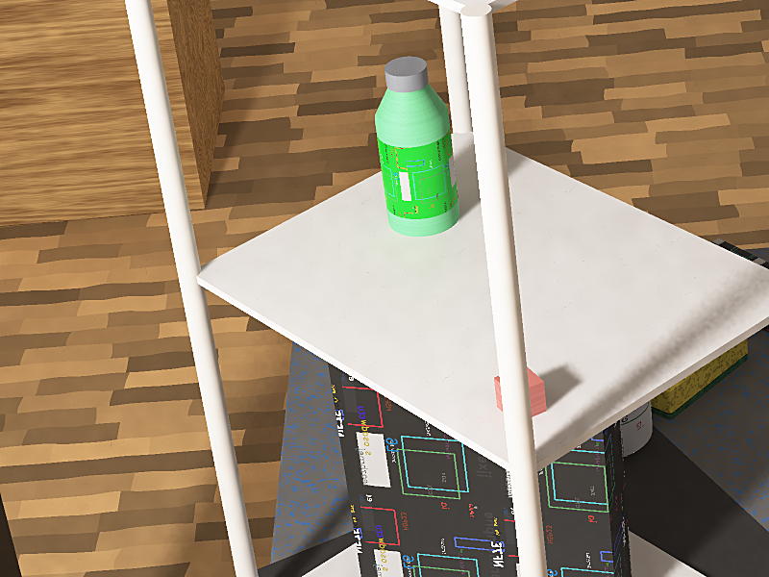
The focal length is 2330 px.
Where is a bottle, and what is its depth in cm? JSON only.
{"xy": [415, 152], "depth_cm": 165.7}
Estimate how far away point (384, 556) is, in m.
1.824
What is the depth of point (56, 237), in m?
3.688
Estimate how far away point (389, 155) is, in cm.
166.6
